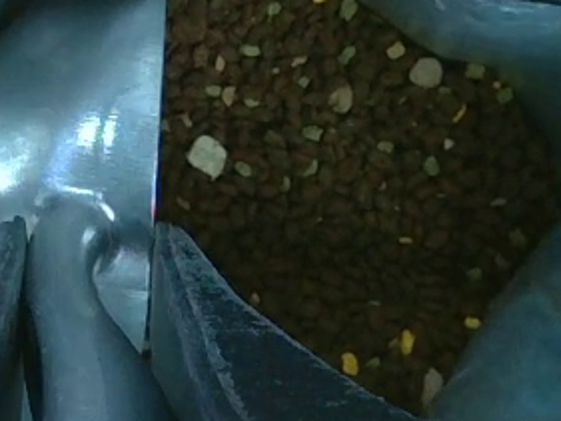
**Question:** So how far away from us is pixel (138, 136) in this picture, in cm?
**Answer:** Pixel (138, 136) is at a depth of 14.9 cm.

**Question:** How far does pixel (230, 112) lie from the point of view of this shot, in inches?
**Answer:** Pixel (230, 112) has a depth from the camera of 13.2 in.

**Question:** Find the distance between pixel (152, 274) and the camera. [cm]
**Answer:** Relative to the camera, pixel (152, 274) sits at a depth of 13.9 cm.

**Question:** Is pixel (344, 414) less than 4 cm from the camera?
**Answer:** Nope.

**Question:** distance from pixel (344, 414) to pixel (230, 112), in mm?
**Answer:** A string stretched from pixel (344, 414) to pixel (230, 112) would measure 264 mm.

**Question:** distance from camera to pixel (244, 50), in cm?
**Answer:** The distance from the camera to pixel (244, 50) is 33.2 cm.

